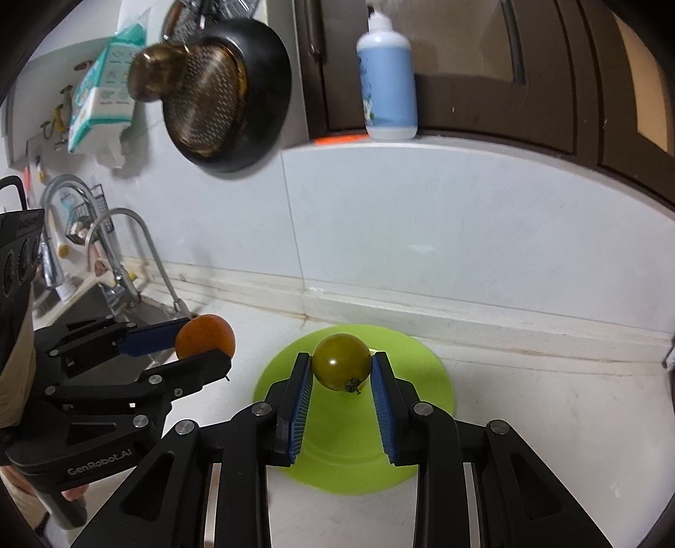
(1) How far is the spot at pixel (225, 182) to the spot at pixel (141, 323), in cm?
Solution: 38.4 centimetres
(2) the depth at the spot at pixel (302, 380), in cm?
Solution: 8.8 centimetres
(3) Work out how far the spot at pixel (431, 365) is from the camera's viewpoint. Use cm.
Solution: 28.1 centimetres
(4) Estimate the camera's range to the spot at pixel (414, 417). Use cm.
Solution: 7.0 centimetres
